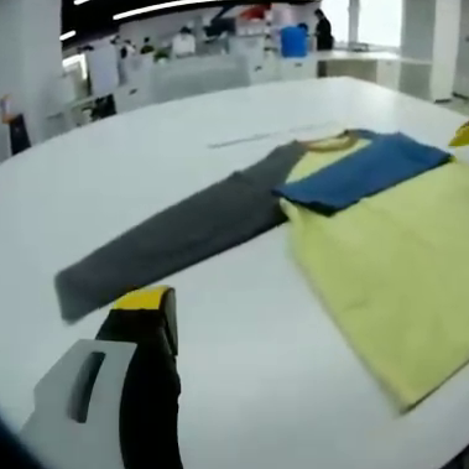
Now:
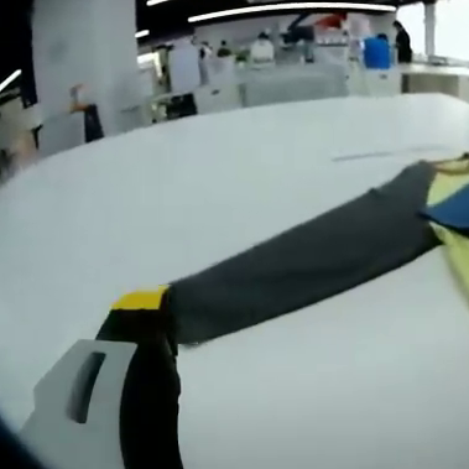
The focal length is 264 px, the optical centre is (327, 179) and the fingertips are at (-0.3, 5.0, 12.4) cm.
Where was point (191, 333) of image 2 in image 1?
[72, 311]
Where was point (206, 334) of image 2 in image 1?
[81, 312]
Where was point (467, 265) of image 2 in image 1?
[305, 238]
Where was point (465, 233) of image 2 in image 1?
[313, 207]
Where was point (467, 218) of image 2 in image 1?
[324, 193]
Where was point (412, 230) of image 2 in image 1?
[262, 208]
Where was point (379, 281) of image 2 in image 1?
[218, 257]
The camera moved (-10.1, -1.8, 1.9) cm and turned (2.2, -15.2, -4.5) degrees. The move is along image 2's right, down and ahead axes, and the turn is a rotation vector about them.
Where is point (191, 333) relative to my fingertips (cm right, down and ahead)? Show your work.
In image 1: (72, 311)
Lens distortion: too large to triangulate
Depth by eye ≈ 18.4 cm
Right of the camera ≈ -12.3 cm
Down from the camera ≈ 14.0 cm
Offset = (right, down, depth) - fingertips = (-12.3, 14.0, 18.4) - (-0.3, 5.0, 12.4) = (-12.0, 9.0, 6.0) cm
Between the fingers? no
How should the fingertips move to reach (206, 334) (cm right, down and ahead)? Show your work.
In image 1: (81, 312)
Lens distortion: too large to triangulate
Depth by eye ≈ 18.6 cm
Right of the camera ≈ -10.8 cm
Down from the camera ≈ 13.8 cm
Offset = (right, down, depth) - fingertips = (-10.8, 13.8, 18.6) - (-0.3, 5.0, 12.4) = (-10.5, 8.8, 6.2) cm
Between the fingers? no
